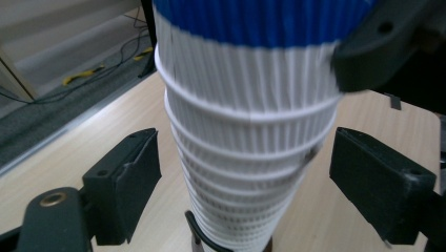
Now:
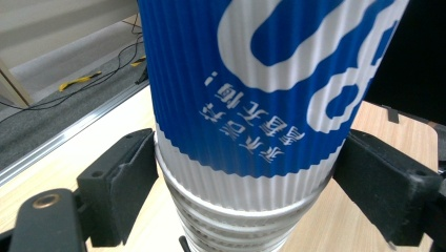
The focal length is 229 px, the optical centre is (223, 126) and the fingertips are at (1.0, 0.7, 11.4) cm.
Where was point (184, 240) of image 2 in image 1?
[189, 215]
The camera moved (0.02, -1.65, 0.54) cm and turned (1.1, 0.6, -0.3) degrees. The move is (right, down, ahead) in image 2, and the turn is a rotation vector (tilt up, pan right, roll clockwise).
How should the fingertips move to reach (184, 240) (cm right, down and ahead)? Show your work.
Same point in image 1: (189, 215)
Lens distortion: small
Without the rotation = (189, 215) rotated by (-1.1, -0.6, 0.3) degrees = (186, 220)
Parallax in y = 220 − 240 = -20 px
Pixels from centre = 220 − 126 = 94 px
Depth = (focal length × move down − pixels from centre × move ahead) / parallax = (229 × (-1.65) − 94 × 0.54) / (-20) = (-377.85 − 50.76) / (-20) = -428.61 / (-20) = 21.4 cm
Right of the camera ≈ -3.6 cm
Down from the camera ≈ 10.8 cm
Offset = (right, down, depth) − fingertips = (-3.6, 10.8, 21.4) − (1.0, 0.7, 11.4) = (-4.6, 10.1, 10.0) cm
Would the fingertips close on that exact spot? no
